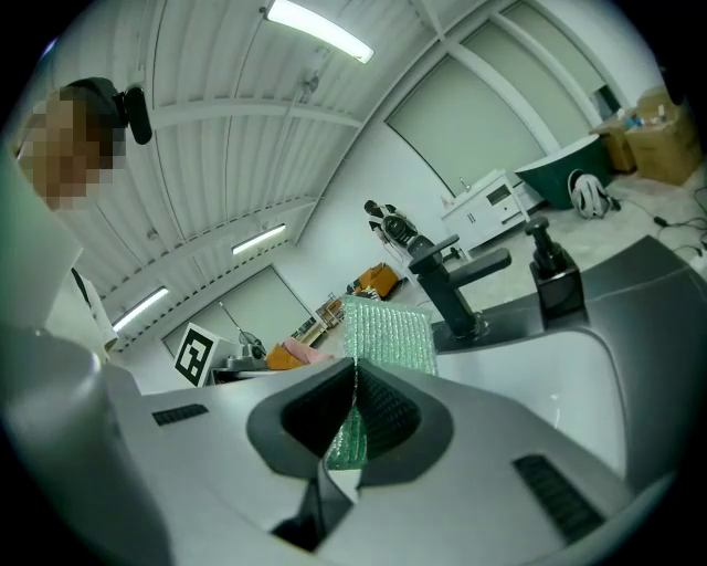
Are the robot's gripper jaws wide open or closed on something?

Closed on something

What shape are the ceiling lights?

Long and narrow, like bars

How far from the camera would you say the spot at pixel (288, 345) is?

1.53 metres

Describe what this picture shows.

A gripper holds a shiny green scrubbing pad beside a white sink with a black faucet, in a large white room with a ribbed ceiling and a person in the background.

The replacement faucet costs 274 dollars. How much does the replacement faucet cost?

The replacement faucet costs 274 dollars.

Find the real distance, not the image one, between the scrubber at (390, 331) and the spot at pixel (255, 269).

4.77 metres

